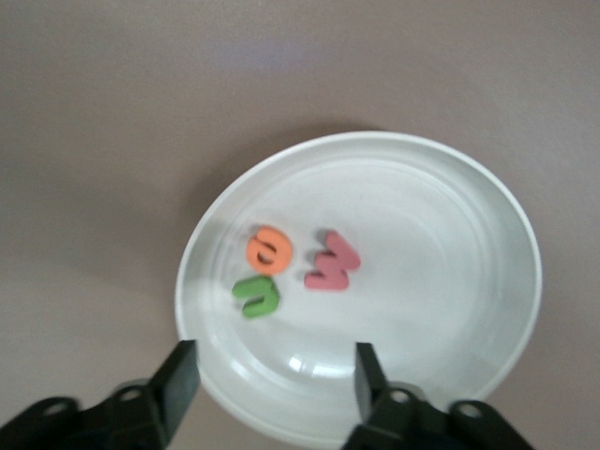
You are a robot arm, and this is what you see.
How far away does point column 328, row 65 sit from the point where this was shot? In centimeters, please.
=> 17.8 cm
closer to camera: point column 8, row 304 or point column 433, row 100?
=> point column 433, row 100
Measure point column 433, row 100 to point column 328, row 65, straight line. In centimeters, please.
=> 5.7 cm
Depth estimate for point column 237, row 298, please. In centimeters, please.
=> 21.5 cm
Straight-line distance, point column 232, row 421 to point column 237, row 298? In centimeters, please.
=> 10.6 cm
From the camera's point of view, is point column 129, row 239 or point column 232, row 421 farther away?
=> point column 232, row 421
need distance point column 430, row 223 to point column 8, row 304
In centimeters, please.
=> 25.7 cm
What's the camera depth reading for point column 430, row 223? In centimeters, please.
=> 20.3 cm
